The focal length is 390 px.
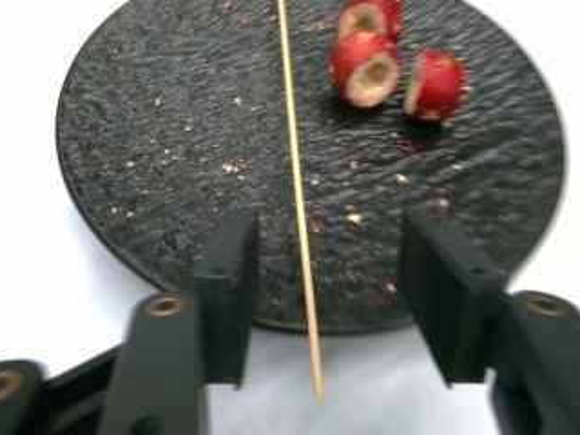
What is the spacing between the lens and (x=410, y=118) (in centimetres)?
17.9

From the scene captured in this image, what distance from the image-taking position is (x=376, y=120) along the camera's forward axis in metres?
0.18

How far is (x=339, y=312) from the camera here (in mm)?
121

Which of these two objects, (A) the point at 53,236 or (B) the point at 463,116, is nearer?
(A) the point at 53,236

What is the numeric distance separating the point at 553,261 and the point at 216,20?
0.623 ft

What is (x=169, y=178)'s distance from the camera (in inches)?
5.92

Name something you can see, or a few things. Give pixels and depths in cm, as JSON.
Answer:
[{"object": "black plate", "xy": [129, 164], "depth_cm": 14.9}]

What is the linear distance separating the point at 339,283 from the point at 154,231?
0.07 metres

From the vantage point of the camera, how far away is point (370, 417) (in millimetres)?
127

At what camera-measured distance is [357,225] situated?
148 mm

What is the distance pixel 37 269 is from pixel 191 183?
65 millimetres

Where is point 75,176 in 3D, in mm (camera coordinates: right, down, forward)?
(-75, -14, 137)

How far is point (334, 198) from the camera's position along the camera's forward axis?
0.15 metres

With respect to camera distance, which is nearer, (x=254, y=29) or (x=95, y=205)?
(x=95, y=205)

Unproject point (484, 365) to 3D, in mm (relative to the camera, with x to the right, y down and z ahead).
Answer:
(37, 28, 75)

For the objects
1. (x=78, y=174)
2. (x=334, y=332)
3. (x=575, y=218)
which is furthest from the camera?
(x=575, y=218)

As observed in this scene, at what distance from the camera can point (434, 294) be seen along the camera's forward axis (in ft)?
0.27

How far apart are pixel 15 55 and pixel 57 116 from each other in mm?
87
